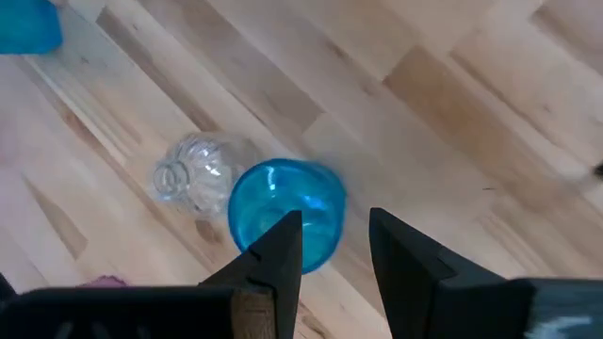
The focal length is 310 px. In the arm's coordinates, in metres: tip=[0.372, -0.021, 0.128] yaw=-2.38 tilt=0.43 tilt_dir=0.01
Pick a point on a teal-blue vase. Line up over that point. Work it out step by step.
Teal-blue vase: at (322, 211)
Going straight down, the gripper lands at: (377, 182)
Gap right in the picture ≈ -0.022 m
Gap up in the picture ≈ -0.010 m
Picture right, in the arm's axes = (cos(yaw), sin(yaw)) = (cos(-2.38), sin(-2.38)) = (-0.724, -0.690)
Picture up, in the arm's axes = (-sin(yaw), cos(yaw)) = (0.690, -0.724)
Move = gap right * picture right + gap up * picture up = -0.022 * (-0.724, -0.690) + (-0.010) * (0.690, -0.724) = (0.009, 0.022) m
New position = tip + move = (0.372, -0.021) + (0.009, 0.022) = (0.381, 0.001) m
Distance to move = sqrt(0.009^2 + 0.022^2) = 0.024 m
Lined up before moving (within 0.02 m)? 0.024 >= 0.02, so no
